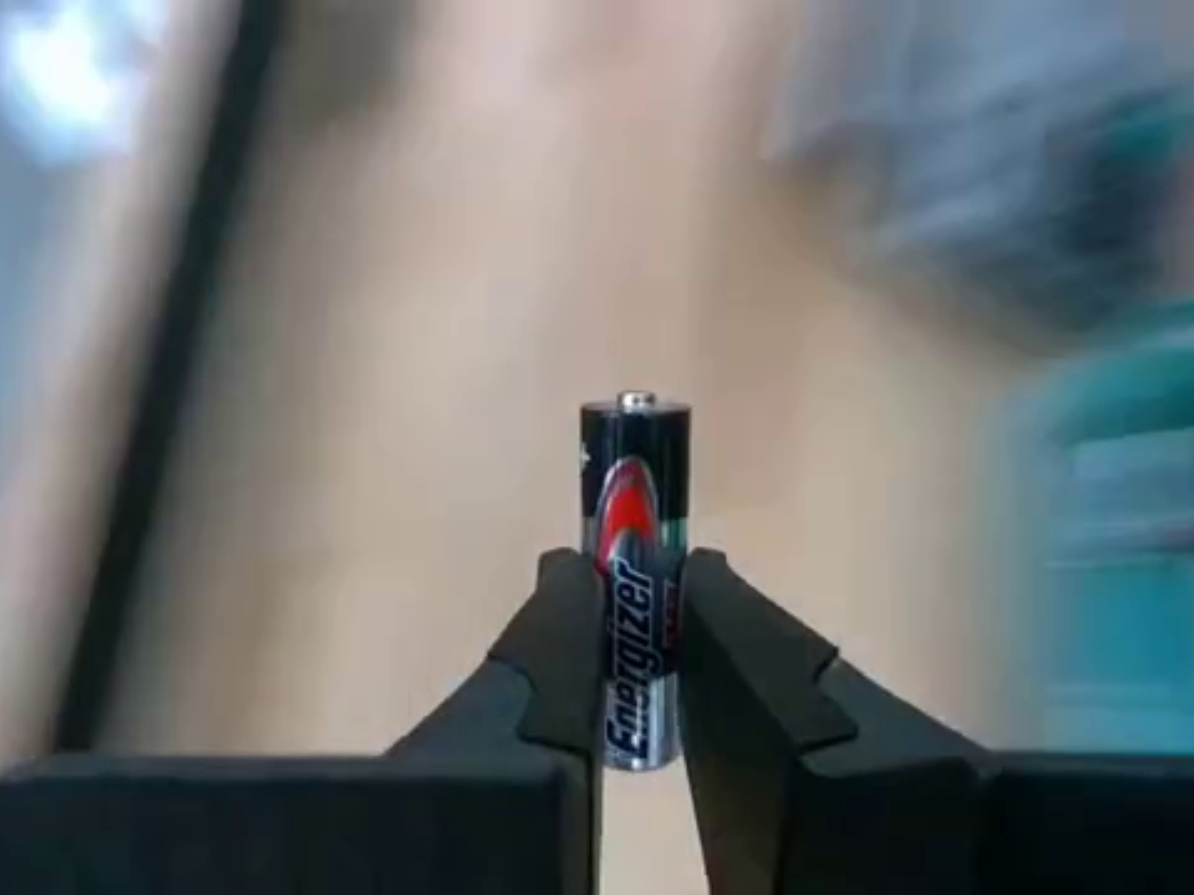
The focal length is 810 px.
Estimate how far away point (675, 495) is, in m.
0.10
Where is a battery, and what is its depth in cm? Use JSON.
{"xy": [630, 426], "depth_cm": 9.6}
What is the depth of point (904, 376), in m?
0.23
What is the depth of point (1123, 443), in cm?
23.9
